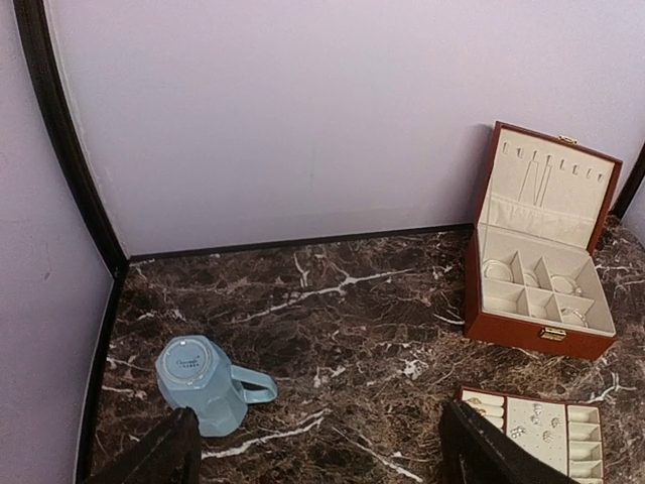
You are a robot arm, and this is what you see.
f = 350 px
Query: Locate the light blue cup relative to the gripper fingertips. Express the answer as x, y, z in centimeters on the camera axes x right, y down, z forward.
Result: [-10.4, 6.4, 18.3]
